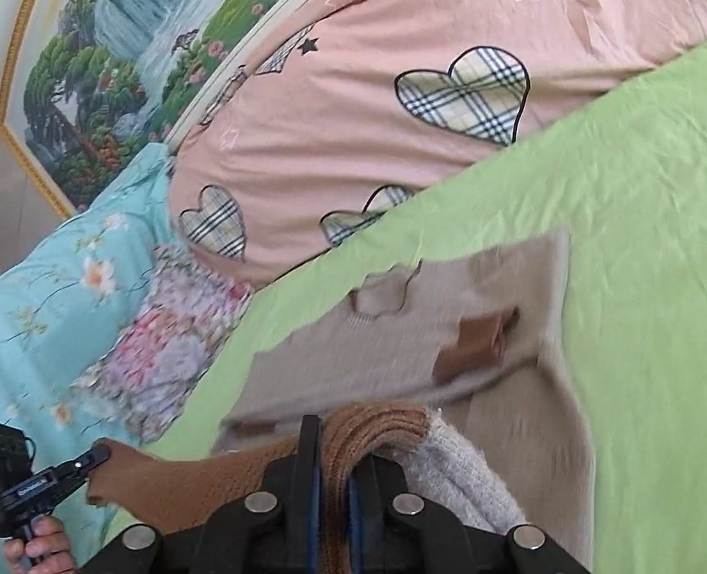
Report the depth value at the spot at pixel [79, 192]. I'd say 135.5cm.
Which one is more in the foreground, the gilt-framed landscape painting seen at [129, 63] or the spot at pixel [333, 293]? The spot at pixel [333, 293] is nearer.
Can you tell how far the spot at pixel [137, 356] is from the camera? Roughly 74.1cm from the viewpoint.
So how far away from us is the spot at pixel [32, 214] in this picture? It's about 162.2cm away.
